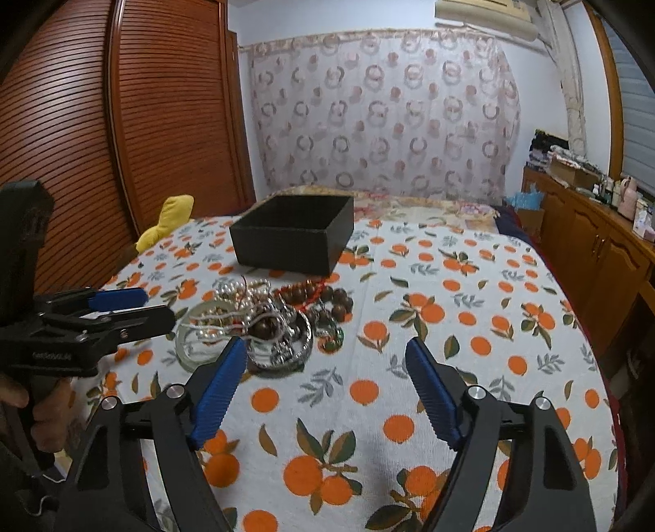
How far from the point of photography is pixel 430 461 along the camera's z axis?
0.381 ft

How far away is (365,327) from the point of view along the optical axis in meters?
0.22

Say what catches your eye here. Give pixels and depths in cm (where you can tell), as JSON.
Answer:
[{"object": "silvery bangle", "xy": [287, 348]}, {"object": "orange-print cloth", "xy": [450, 327], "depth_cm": 20.7}]

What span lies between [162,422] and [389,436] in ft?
0.44

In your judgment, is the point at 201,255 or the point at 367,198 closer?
the point at 201,255

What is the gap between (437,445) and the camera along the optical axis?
124 millimetres

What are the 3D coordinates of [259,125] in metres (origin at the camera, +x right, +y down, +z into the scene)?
(-0.621, -1.407, 1.993)

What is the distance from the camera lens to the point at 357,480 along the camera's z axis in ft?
0.37

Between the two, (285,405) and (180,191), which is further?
(180,191)

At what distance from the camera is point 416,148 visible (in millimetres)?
1777

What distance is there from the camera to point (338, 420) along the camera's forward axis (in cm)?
15.0

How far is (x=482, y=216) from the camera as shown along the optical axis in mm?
1100

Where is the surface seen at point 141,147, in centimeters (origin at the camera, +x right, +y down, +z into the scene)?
(-69.7, -48.6, 66.8)

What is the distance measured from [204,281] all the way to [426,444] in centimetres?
29.8

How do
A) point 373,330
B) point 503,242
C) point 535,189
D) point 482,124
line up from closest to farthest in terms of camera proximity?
point 373,330
point 503,242
point 535,189
point 482,124

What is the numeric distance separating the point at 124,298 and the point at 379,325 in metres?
0.24

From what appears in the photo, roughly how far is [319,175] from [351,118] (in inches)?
23.82

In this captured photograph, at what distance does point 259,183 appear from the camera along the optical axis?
2308 mm
